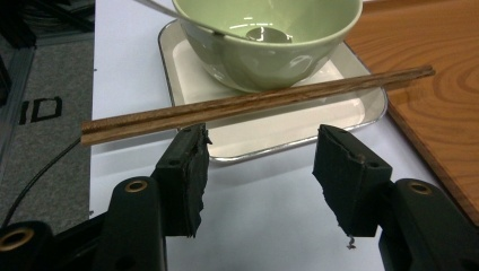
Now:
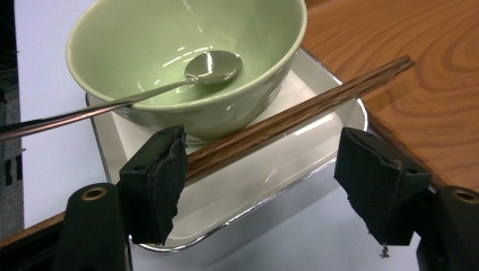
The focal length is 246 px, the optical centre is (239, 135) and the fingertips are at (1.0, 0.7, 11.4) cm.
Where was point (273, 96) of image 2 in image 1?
[316, 69]
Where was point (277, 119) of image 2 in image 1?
[316, 86]
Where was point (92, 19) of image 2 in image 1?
out of view
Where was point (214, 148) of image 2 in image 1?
[262, 95]
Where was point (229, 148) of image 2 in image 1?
[275, 98]
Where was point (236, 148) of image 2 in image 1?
[280, 99]
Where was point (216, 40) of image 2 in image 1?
[275, 19]
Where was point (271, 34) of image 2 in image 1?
[323, 23]
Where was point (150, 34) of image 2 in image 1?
out of view
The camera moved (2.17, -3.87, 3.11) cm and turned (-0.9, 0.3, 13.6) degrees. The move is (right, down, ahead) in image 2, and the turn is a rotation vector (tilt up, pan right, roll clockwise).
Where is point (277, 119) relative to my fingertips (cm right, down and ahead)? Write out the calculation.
Match in image 1: (316, 86)
Lens distortion: small
Corrected for the turn = (316, 86) rotated by (0.9, -0.3, -13.6) degrees = (301, 65)
Parallax in y = 65 − 119 = -54 px
Pixels from centre = 65 − 135 = -70 px
Depth = (focal length × move down − pixels from centre × move ahead) / parallax = (246 × (-3.87) − (-70) × 3.11) / (-54) = (-952.02 − (-217.7)) / (-54) = -734.32 / (-54) = 13.6 cm
Right of the camera = (x − centre x) × depth / focal length = (277 − 239) × 13.6 / 246 = 2.1 cm
Down from the camera = (y − centre y) × depth / focal length = (119 − 135) × 13.6 / 246 = -0.9 cm
Offset = (right, down, depth) − fingertips = (2.1, -0.9, 13.6) − (1.0, 0.7, 11.4) = (1.1, -1.6, 2.2) cm
If I closed now, would that point be between the fingertips? no
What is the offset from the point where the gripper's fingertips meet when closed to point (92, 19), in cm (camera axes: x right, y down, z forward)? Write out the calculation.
Match in image 1: out of view, so can't triangulate
Depth ≈ 13.9 cm
Right of the camera = (x − centre x) × depth / focal length = (92 − 239) × 13.9 / 246 = -8.3 cm
Down from the camera = (y − centre y) × depth / focal length = (19 − 135) × 13.9 / 246 = -6.6 cm
Offset = (right, down, depth) − fingertips = (-8.3, -6.6, 13.9) − (1.0, 0.7, 11.4) = (-9.3, -7.3, 2.5) cm
If I closed now, would that point be between the fingertips? no
